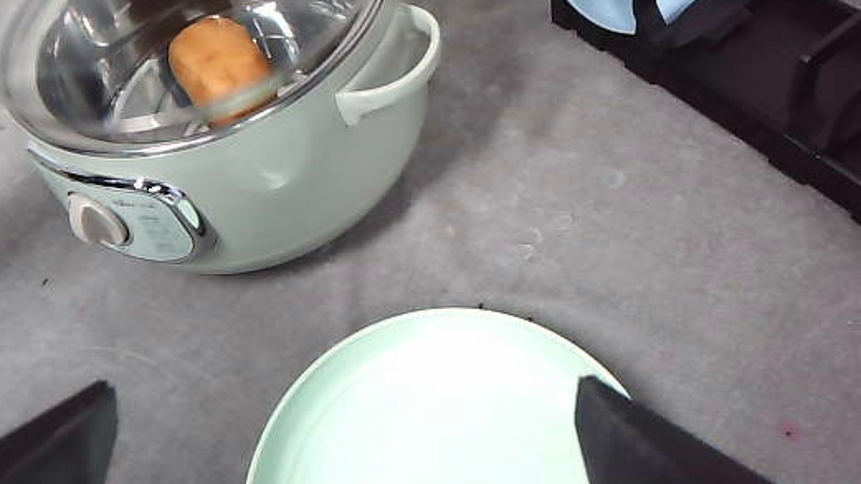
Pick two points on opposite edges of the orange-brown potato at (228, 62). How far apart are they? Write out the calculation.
Physical size ≈ 5.7 cm
Edge pixels: (183, 93), (256, 44)
Size in the image = √((256 - 183)² + (93 - 44)²) = 88 px
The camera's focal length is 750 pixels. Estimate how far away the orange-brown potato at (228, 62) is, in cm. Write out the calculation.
Depth = focal length × physical size / size in the image = 750 × 5.7 / 88 = 48.6 cm
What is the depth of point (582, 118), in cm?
48.8
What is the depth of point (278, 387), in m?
0.430
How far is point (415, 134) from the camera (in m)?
0.451
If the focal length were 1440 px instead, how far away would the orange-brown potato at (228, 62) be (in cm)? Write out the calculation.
Depth = focal length × physical size / size in the image = 1440 × 5.7 / 88 = 93.3 cm
